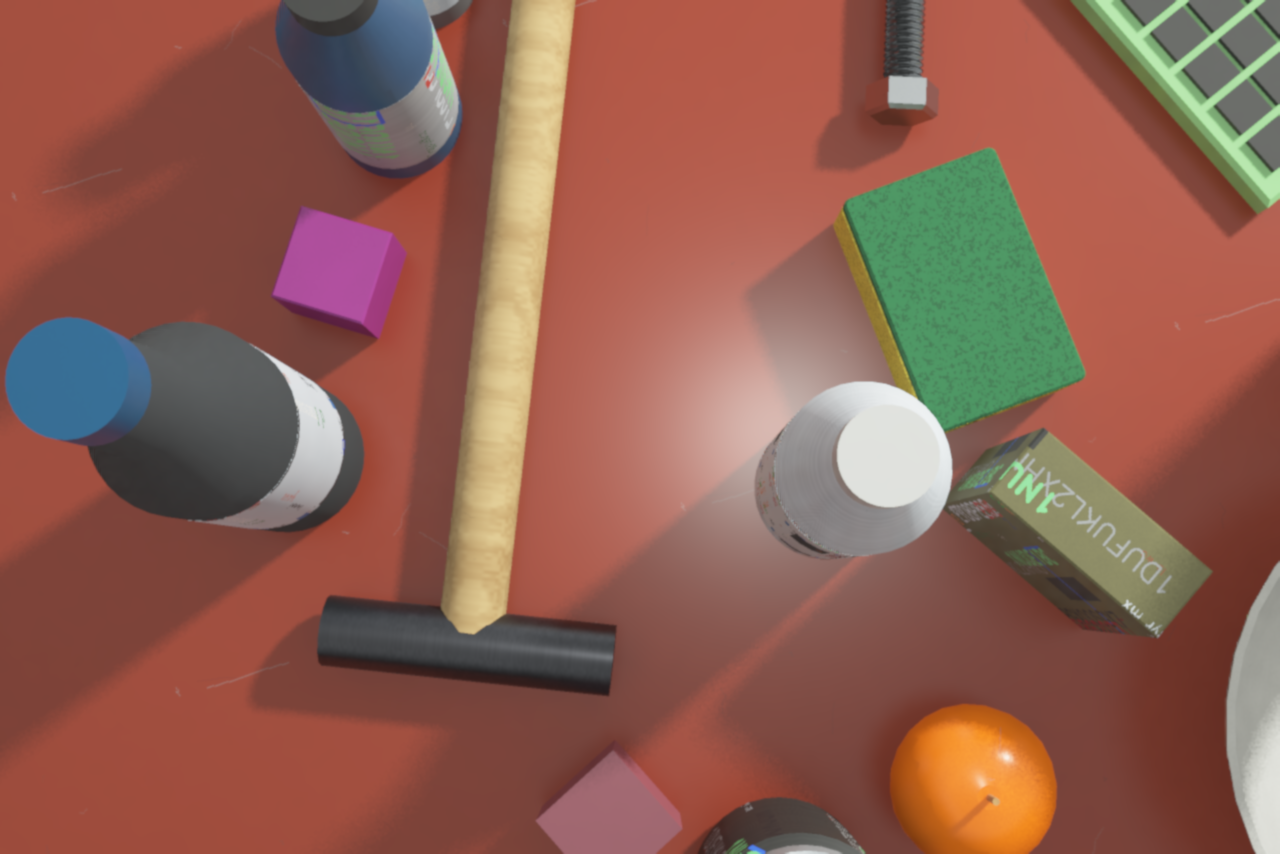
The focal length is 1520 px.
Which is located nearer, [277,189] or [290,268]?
[290,268]

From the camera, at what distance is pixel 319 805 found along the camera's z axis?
58.5cm

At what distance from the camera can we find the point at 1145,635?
1.688ft

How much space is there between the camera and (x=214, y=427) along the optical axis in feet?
1.41

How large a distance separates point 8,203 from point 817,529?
1.168 ft

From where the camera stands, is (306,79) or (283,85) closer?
(306,79)

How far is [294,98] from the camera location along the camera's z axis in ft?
2.01

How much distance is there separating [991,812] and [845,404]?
163mm

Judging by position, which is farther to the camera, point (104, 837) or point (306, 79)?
point (104, 837)

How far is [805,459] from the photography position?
475 millimetres

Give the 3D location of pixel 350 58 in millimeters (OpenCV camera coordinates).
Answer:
(-94, -120, 494)

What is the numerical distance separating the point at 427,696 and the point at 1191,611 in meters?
0.30

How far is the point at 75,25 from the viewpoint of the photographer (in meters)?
0.62

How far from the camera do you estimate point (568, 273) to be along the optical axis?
60.6 cm

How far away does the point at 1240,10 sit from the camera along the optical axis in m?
0.60

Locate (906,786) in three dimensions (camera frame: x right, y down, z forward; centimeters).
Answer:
(9.6, 12.9, 54.5)

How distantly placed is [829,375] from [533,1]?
186mm
